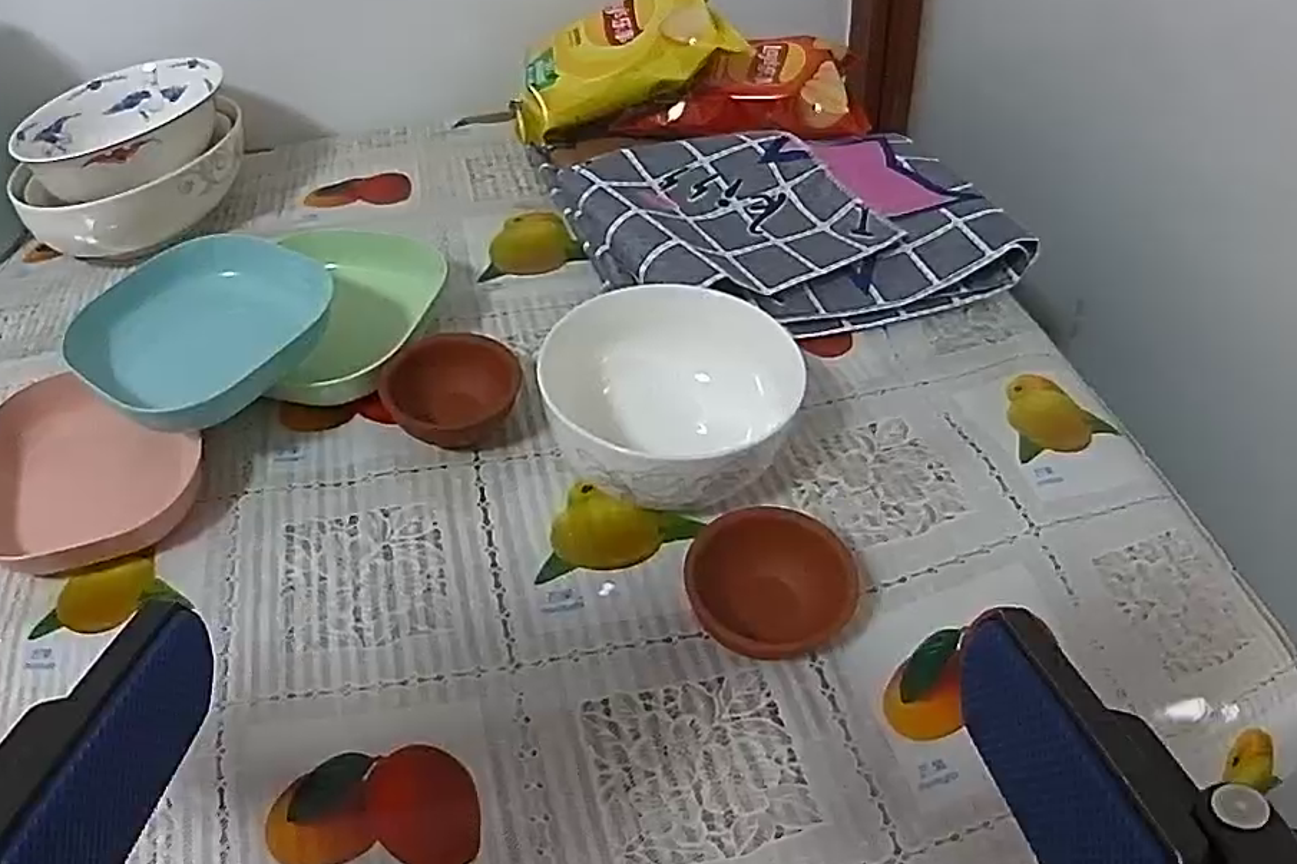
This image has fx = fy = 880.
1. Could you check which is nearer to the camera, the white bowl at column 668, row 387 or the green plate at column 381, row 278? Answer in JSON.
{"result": "white bowl"}
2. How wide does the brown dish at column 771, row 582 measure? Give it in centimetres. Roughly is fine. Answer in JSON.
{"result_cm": 7}
